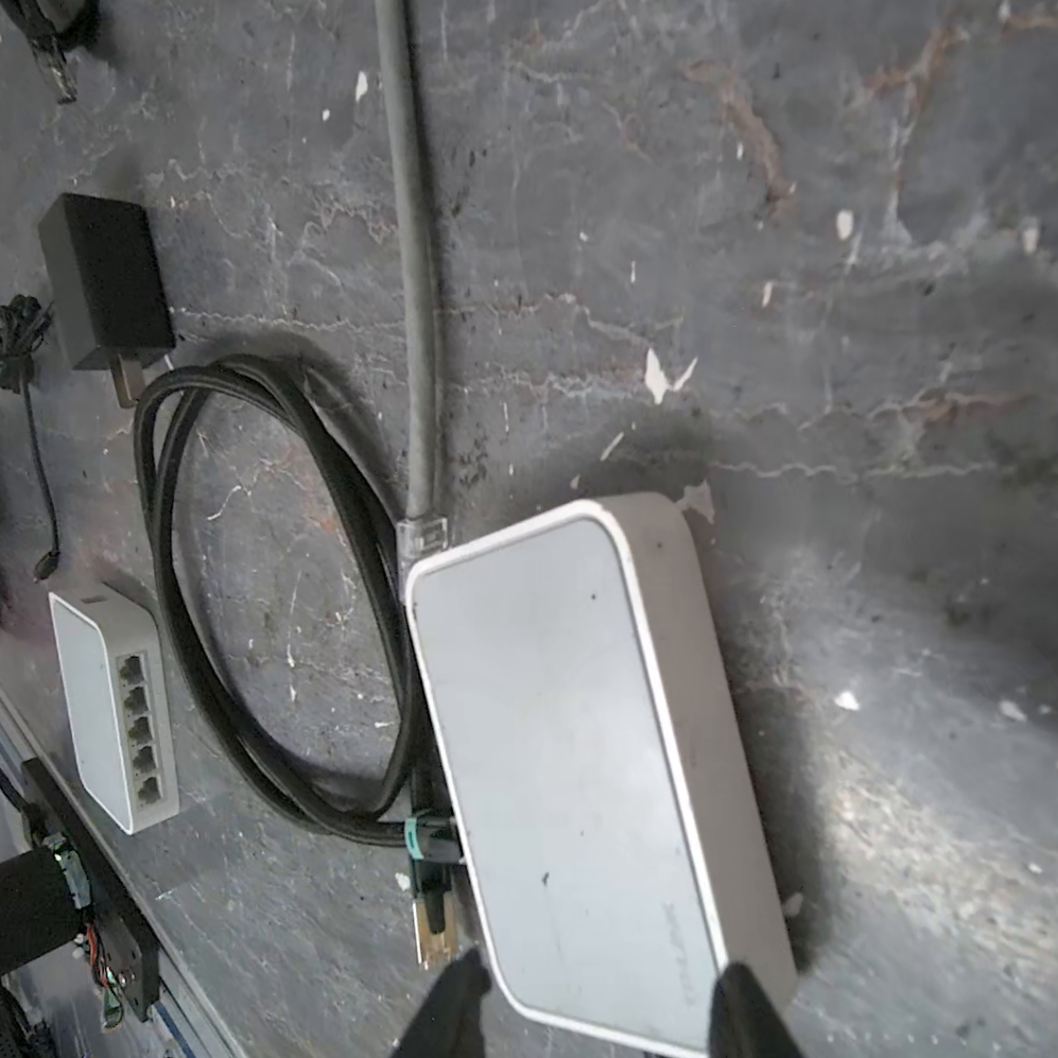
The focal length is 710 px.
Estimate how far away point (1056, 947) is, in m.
0.118
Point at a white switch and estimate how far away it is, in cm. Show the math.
Pixel: (582, 766)
Edges: (535, 515), (663, 1055)
Span in pixels = √((663 - 535)² + (1055 - 515)²) = 555 px
Actual span ≈ 10.4 cm
Depth = focal length · actual span / span in pixels = 710 · 10.4 / 555 = 13.3 cm
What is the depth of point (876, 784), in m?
0.132
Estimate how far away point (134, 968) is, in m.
0.432
